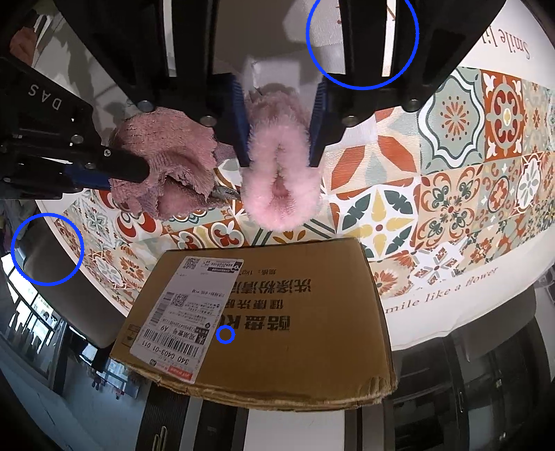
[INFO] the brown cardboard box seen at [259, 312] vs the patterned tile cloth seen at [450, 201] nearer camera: The brown cardboard box.
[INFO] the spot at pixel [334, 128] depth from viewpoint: 3.3 inches.
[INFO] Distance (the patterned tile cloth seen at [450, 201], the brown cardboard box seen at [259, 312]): 8.5 inches.
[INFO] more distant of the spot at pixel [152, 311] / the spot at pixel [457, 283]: The spot at pixel [457, 283].
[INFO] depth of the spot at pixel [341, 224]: 7.8 inches.
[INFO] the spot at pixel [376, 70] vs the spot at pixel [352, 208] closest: The spot at pixel [376, 70].
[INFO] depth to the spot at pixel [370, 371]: 3.7 inches.
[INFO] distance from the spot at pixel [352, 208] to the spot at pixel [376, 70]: 5.8 inches.
